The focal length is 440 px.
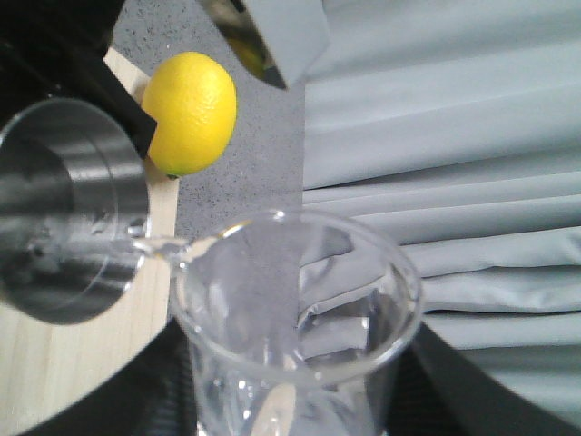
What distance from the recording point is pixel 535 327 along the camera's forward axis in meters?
0.504

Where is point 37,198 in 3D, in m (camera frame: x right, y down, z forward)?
(-0.060, -0.002, 0.105)

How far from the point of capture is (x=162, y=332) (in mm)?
92

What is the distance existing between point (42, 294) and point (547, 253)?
0.550 m

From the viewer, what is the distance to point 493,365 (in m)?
0.531

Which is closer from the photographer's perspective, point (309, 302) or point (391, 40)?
point (309, 302)

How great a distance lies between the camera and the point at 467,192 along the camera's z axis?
583 mm

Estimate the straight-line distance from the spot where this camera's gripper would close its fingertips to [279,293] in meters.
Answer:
0.019

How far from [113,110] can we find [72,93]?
0.018 meters

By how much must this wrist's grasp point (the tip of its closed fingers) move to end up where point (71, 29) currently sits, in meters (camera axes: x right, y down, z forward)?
(-0.060, -0.079, 0.002)

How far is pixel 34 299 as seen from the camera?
0.099m

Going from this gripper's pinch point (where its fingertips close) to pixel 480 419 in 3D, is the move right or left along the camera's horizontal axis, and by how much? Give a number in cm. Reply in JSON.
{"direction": "right", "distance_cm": 2.6}

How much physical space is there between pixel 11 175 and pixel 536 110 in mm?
629

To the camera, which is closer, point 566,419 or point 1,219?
point 1,219

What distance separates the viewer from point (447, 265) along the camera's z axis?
1.819 feet

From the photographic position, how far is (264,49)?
0.389 ft

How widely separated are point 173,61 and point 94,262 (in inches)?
8.53

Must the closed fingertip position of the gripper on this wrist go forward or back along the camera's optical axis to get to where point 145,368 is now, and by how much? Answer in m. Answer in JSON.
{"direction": "back", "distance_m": 0.037}

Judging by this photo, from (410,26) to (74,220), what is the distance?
0.695 m

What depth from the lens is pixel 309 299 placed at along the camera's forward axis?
0.142m

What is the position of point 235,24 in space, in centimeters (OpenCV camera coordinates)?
(-1.5, -4.8, 11.6)

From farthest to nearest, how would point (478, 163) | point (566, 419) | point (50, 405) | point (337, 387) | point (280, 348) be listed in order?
point (478, 163) → point (566, 419) → point (50, 405) → point (280, 348) → point (337, 387)

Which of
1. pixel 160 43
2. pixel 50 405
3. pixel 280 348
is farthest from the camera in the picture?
pixel 160 43

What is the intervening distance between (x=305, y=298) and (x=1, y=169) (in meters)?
0.089

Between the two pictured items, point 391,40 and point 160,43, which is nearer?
point 160,43

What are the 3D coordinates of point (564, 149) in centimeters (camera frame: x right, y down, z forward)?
(35.7, -7.7, 59.2)

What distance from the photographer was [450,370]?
7.9cm
